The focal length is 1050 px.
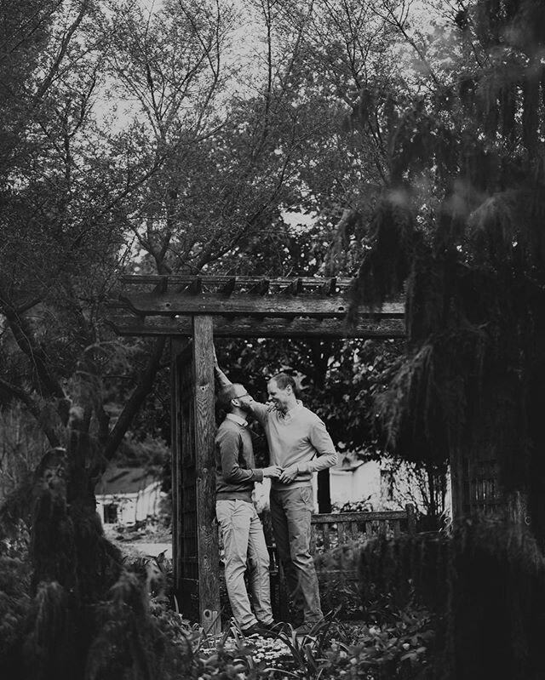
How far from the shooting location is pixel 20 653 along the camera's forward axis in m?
3.75

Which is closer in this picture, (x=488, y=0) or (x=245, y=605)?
(x=488, y=0)

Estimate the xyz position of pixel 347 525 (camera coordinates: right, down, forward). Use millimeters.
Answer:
(769, 1917, 10812)

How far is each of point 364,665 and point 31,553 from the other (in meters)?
1.72

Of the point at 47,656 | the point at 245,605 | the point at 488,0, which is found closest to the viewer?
the point at 47,656

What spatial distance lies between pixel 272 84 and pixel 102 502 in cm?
3280

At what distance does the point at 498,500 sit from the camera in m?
4.23

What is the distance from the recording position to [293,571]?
8.38 metres

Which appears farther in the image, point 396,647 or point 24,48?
point 24,48

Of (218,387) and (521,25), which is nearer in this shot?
(521,25)

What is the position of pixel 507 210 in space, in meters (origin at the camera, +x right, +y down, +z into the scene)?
(0.88, -0.49, 3.93)

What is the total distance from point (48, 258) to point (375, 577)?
7472mm

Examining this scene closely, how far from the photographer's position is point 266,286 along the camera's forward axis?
392 inches

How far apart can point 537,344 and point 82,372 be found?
174 cm

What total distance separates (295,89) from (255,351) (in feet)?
12.9

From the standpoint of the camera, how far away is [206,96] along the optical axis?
12.6 meters

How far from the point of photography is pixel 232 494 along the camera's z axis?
8250mm

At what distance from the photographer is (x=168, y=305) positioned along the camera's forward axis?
9.70 metres

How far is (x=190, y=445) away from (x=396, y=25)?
18.3 ft

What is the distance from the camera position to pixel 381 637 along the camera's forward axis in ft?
15.8

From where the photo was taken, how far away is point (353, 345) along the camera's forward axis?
47.5 ft

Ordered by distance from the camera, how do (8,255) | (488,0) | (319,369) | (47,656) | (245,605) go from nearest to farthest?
(47,656)
(488,0)
(245,605)
(8,255)
(319,369)

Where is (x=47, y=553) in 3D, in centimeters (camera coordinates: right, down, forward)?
(-83, 79, 386)
